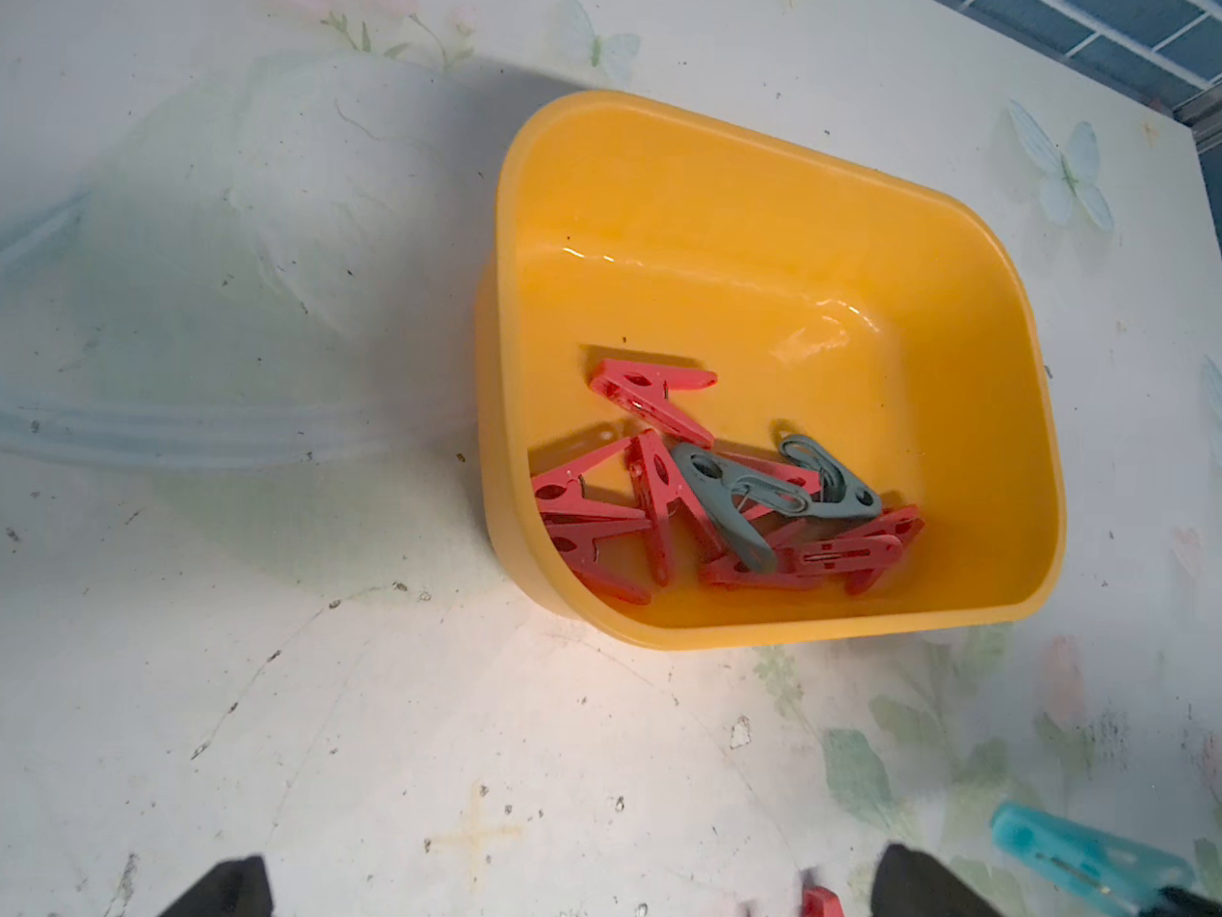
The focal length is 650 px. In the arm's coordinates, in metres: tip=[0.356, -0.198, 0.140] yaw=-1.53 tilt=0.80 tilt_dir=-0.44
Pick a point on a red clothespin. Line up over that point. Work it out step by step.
Red clothespin: at (632, 382)
Where the gripper would land: (395, 749)
Offset right in the image ≈ 0.083 m
Offset up in the image ≈ 0.127 m
Image right, in the arm's axes = (cos(yaw), sin(yaw)) = (cos(-1.53), sin(-1.53)) = (0.041, -0.999)
Image up, in the arm's axes = (-sin(yaw), cos(yaw)) = (0.999, 0.041)
Move = offset right · image right + offset up · image up = 0.083 · (0.041, -0.999) + 0.127 · (0.999, 0.041) = (0.130, -0.078) m
Target = tip + move = (0.356, -0.198) + (0.130, -0.078) = (0.486, -0.276) m
Distance to move = √(0.130² + (-0.078)²) = 0.152 m
Lined up before the move (within 0.02 m)? 0.152 ≥ 0.02, so no
